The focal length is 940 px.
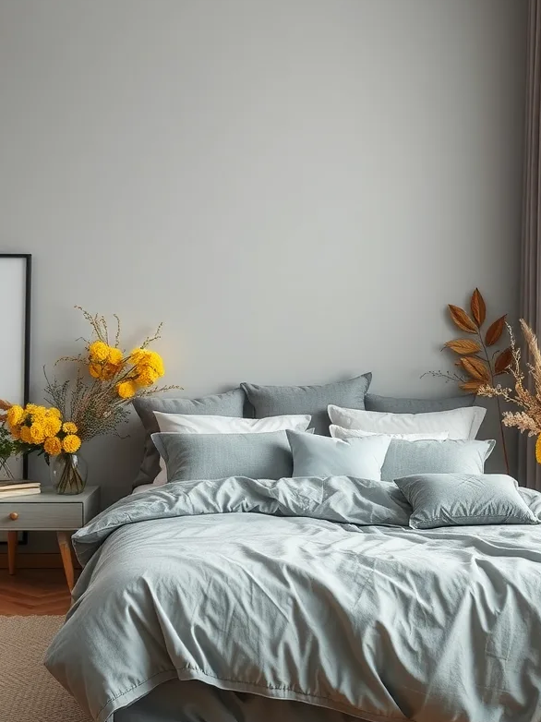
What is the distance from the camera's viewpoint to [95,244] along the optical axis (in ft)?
16.4

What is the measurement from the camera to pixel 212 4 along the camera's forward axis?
16.4 ft

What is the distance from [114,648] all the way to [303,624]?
52cm

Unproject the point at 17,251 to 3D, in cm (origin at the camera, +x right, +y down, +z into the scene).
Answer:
(-133, -58, 502)

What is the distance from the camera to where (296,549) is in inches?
117

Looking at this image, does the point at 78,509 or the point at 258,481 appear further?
the point at 78,509

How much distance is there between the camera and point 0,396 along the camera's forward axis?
5004 mm

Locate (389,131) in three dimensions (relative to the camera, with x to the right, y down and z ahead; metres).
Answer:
(0.63, -1.23, 5.01)

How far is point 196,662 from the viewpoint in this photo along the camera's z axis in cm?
260

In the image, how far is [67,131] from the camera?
5.00 m

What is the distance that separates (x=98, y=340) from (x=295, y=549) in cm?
237

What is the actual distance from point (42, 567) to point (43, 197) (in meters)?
1.95

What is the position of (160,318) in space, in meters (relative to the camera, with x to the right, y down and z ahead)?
(-0.58, -0.23, 5.00)

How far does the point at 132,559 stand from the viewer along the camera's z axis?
2.87 meters

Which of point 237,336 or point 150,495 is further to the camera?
point 237,336

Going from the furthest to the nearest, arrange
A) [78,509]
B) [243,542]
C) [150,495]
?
[78,509] > [150,495] > [243,542]

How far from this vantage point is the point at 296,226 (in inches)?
197

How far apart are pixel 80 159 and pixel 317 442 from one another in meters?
2.07

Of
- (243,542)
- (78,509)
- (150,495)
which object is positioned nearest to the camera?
(243,542)

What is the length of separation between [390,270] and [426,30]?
1301 millimetres

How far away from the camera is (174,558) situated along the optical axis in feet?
9.27

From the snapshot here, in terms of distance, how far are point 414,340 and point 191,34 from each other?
2.00m
